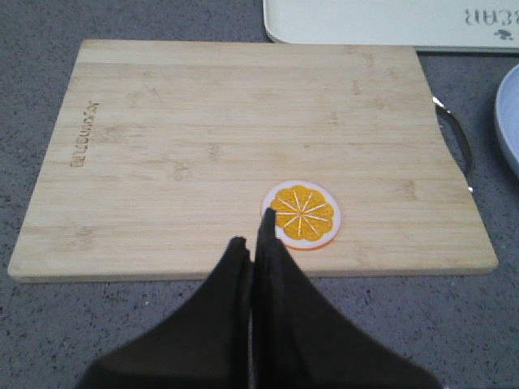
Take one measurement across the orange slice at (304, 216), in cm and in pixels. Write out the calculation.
Real size ≈ 5.8 cm
Endpoints: (275, 186), (330, 242)
Size in the image = sqrt((330 - 275)^2 + (242 - 186)^2) = 78 px
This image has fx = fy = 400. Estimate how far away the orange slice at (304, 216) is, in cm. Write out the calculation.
Depth = focal length * real size / size in the image = 400 * 5.8 / 78 = 29.7 cm
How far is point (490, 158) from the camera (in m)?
0.351
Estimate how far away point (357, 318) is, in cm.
26.5
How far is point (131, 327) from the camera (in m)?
0.256
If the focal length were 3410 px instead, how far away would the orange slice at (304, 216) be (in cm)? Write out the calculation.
Depth = focal length * real size / size in the image = 3410 * 5.8 / 78 = 253.6 cm
